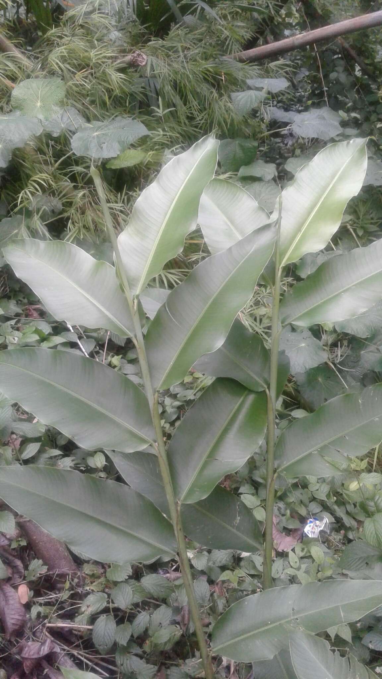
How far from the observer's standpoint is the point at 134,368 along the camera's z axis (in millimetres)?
1207

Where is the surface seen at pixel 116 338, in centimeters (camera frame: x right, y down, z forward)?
(-23, 0, 126)

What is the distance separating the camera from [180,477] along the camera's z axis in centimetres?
55

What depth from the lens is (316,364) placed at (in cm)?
121

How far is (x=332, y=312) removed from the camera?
22.0 inches

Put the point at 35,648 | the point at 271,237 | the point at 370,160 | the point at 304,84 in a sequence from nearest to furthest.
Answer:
1. the point at 271,237
2. the point at 35,648
3. the point at 370,160
4. the point at 304,84

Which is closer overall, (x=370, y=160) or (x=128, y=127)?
(x=128, y=127)

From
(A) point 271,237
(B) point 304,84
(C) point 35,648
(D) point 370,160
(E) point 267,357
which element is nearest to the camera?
(A) point 271,237

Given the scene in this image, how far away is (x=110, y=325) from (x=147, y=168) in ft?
4.00

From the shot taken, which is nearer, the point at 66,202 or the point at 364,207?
the point at 66,202

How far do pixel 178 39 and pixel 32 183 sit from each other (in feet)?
3.16

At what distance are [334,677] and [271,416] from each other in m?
0.29

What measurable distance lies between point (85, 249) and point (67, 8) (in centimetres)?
125

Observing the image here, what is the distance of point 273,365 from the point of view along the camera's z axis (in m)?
0.58

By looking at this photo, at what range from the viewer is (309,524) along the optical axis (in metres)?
0.97

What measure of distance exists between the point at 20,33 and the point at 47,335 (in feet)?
4.80

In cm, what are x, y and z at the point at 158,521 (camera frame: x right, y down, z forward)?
(-4, 25, 56)

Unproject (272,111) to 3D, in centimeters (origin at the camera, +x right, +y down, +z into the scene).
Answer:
(41, -113, 204)

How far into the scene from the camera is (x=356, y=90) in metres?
2.38

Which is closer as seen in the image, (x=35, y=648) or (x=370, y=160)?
(x=35, y=648)

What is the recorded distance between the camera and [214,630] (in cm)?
55

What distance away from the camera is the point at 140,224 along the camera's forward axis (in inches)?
20.9

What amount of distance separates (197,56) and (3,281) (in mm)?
1270
